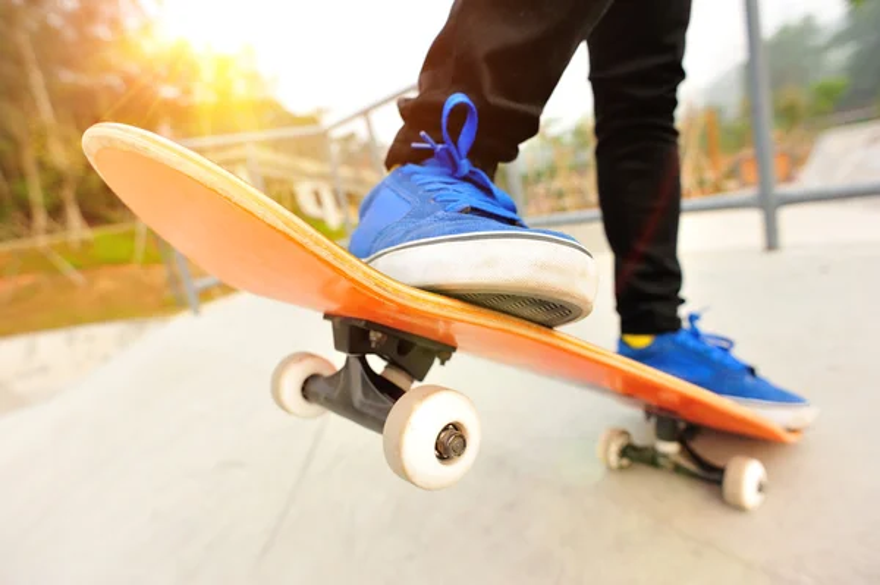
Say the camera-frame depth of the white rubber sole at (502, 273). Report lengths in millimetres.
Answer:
Looking through the camera, the white rubber sole at (502, 273) is about 384 mm away.
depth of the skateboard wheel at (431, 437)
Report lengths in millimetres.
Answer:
The range from the camera to the skateboard wheel at (431, 437) is 379 mm.
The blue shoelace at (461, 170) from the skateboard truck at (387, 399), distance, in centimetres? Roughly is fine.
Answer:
In the real scene, the blue shoelace at (461, 170) and the skateboard truck at (387, 399) are separated by 17 cm, point to point.
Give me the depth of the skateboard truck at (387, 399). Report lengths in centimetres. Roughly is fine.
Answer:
The distance between the lens and the skateboard truck at (387, 399) is 44 cm.
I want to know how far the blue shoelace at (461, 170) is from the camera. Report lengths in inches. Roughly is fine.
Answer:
The distance from the camera to the blue shoelace at (461, 170) is 17 in.
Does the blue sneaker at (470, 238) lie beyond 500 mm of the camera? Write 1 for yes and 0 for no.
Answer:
0
